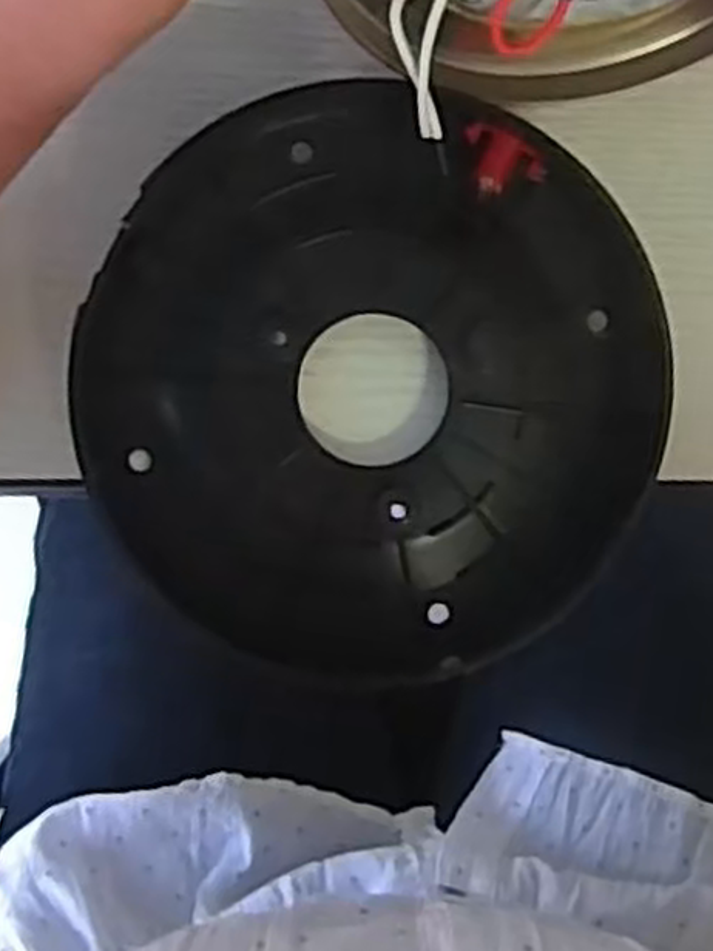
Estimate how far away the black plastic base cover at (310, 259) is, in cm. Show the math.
Edge pixels: (66, 387), (671, 387)
Real span ≈ 15.2 cm
Span in the image = 671 - 66 = 605 px
Focal length ≈ 1110 px
Distance = focal length * real span / span in the image = 1110 * 15.2 / 605 = 27.9 cm
